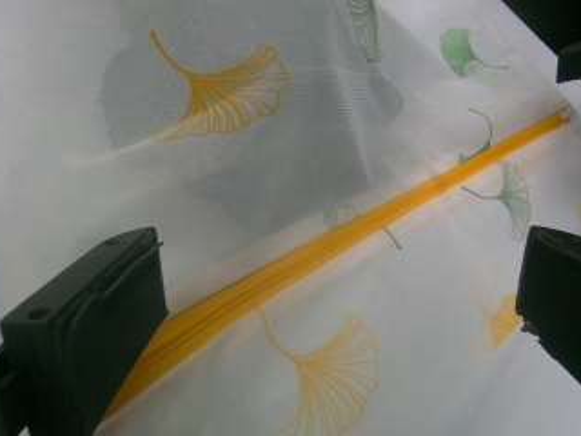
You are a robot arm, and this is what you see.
the spot at x=425, y=402 distance to camera ... 19 cm.
the zipper near x=344, y=238 depth from viewpoint ... 21 cm.
dist the zipper near x=344, y=238 to the spot at x=491, y=97 ... 20 cm.
the spot at x=467, y=122 z distance from camera ... 28 cm.
the spot at x=487, y=298 to the spot at x=545, y=118 dist ... 18 cm.
farther item, the spot at x=487, y=298 vs the spot at x=545, y=118 ... The spot at x=545, y=118.
distance camera to the spot at x=474, y=382 ... 20 cm.
camera range to the spot at x=491, y=97 ... 31 cm.
